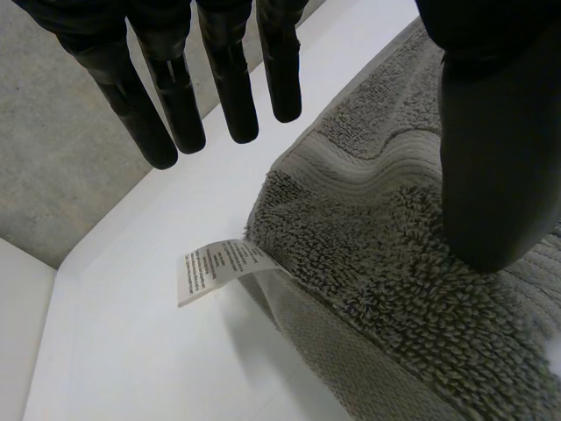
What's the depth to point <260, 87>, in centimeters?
54.6
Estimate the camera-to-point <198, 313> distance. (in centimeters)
24.7
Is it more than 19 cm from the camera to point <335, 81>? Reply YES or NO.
YES
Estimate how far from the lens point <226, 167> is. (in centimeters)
40.4
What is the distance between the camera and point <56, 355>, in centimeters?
35.7
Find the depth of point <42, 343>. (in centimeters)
40.7
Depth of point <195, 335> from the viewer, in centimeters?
23.4
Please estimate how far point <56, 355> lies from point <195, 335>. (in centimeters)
22.4
